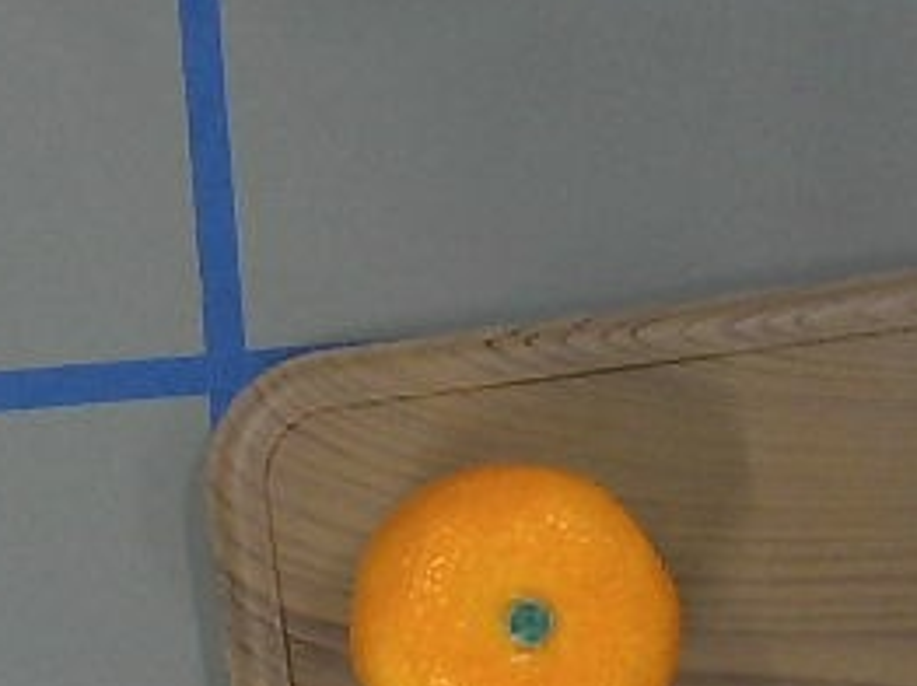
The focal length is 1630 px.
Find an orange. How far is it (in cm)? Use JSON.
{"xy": [516, 621], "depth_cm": 34.2}
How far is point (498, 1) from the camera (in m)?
0.408
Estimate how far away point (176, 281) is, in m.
0.407
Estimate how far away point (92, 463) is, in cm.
40.5
